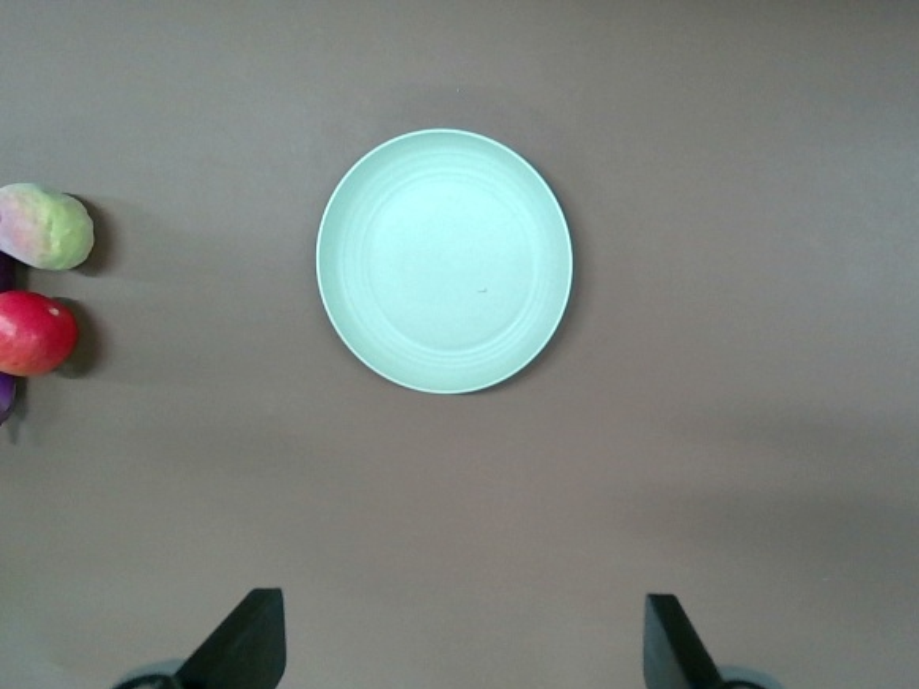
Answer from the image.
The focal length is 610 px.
How far does the hand have to reach forward to get level with the green plate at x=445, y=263?
About 40.2 cm.

so is the green plate left of the tool tip or what
Yes or no?
Yes

